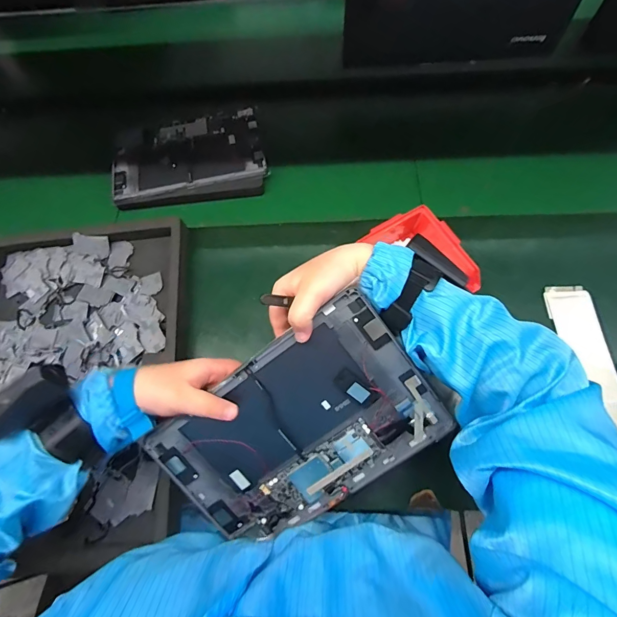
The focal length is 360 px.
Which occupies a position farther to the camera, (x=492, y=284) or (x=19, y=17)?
(x=19, y=17)

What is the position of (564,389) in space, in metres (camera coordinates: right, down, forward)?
(0.189, 0.060, 0.268)

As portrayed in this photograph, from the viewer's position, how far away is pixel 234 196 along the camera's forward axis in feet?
1.89

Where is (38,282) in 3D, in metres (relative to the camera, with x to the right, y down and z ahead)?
(-0.388, -0.038, 0.511)

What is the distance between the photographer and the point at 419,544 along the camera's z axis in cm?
28.4

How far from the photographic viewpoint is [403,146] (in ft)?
2.61

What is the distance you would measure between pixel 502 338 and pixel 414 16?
1.926ft

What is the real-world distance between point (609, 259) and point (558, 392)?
0.37 meters

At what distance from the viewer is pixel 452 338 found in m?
0.29

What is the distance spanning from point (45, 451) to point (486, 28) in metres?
0.82

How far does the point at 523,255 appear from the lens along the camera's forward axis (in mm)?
521

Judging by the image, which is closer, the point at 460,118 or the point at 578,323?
the point at 578,323

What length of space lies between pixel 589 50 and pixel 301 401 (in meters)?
0.75

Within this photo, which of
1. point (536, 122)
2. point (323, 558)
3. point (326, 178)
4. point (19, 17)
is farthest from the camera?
point (19, 17)

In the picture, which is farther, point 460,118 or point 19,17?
point 19,17

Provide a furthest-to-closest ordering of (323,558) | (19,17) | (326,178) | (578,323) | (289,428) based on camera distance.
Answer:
(19,17)
(326,178)
(578,323)
(289,428)
(323,558)

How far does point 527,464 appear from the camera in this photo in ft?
0.74

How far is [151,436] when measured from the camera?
0.35 metres

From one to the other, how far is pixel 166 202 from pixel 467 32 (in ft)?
1.90

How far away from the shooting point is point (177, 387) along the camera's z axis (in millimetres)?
329

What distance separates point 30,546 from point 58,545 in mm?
25

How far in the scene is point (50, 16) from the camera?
0.80 metres

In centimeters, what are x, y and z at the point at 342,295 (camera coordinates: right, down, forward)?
(3.0, -1.2, 31.6)
